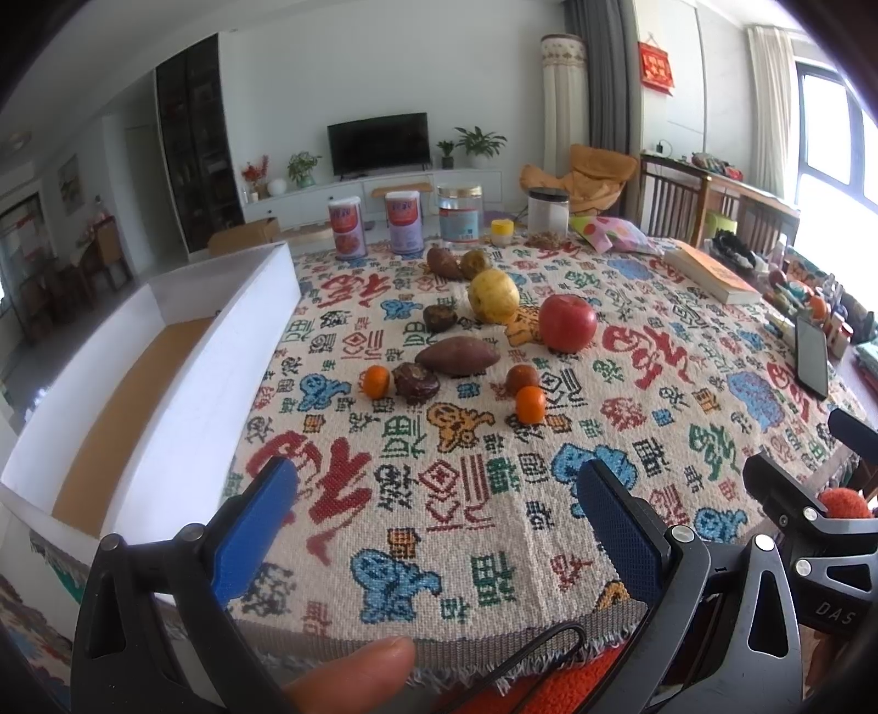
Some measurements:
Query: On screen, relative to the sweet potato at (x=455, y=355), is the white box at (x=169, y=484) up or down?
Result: down
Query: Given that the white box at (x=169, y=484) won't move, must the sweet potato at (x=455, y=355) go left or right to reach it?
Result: left
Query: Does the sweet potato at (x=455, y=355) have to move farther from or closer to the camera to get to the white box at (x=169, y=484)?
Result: closer
